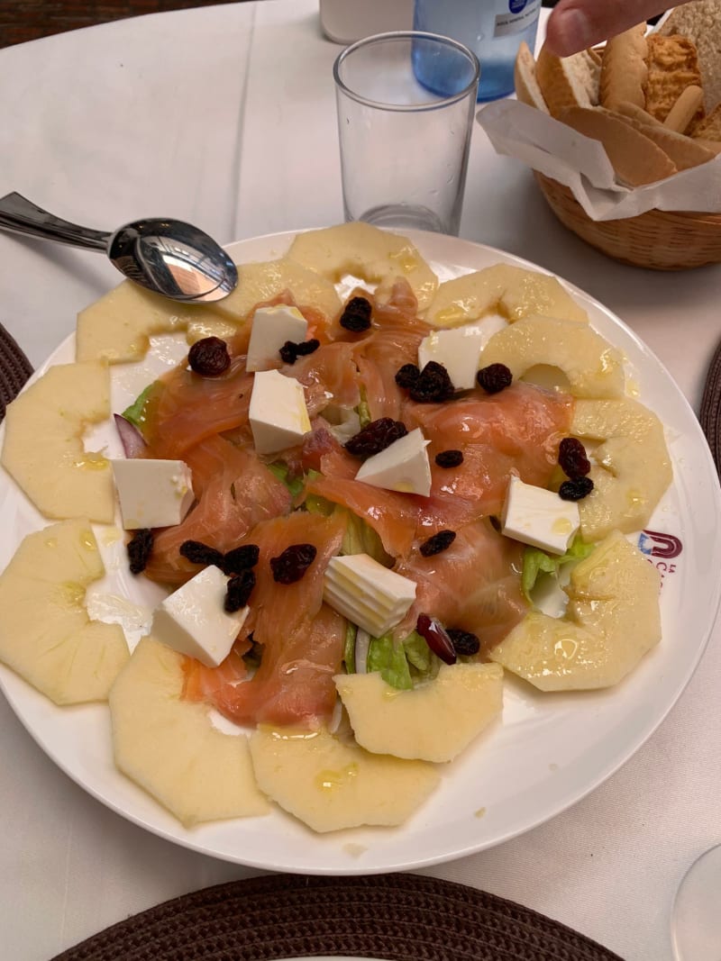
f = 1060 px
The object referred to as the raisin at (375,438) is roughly 0.027 m long.
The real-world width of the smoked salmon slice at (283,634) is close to 0.040 m.
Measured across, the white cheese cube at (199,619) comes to 0.034 m.
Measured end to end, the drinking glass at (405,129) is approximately 0.103 m.
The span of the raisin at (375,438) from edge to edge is 0.013 m.
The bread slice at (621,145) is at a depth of 0.506 m.
